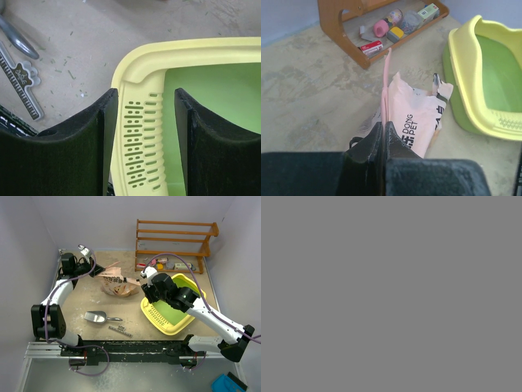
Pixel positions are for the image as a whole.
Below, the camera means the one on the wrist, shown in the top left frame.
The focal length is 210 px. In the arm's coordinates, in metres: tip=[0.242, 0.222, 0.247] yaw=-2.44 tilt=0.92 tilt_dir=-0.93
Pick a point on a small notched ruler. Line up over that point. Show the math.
Small notched ruler: at (17, 79)
Spot straight below the gripper: (138, 83)
Gap right in the picture: about -0.200 m
Gap up in the picture: about 0.004 m
Picture right, in the arm's axes = (cos(yaw), sin(yaw)) = (cos(-2.44), sin(-2.44)) = (-0.764, -0.645)
Picture up, in the arm's axes = (-sin(yaw), cos(yaw)) = (0.645, -0.764)
Move = gap right * picture right + gap up * picture up = -0.200 * (-0.764, -0.645) + 0.004 * (0.645, -0.764) = (0.155, 0.126) m
New position = tip + move = (0.242, 0.222) + (0.155, 0.126) = (0.397, 0.348) m
Distance to move = sqrt(0.155^2 + 0.126^2) = 0.200 m
Lined up before the move (within 0.02 m)? 0.200 >= 0.02, so no
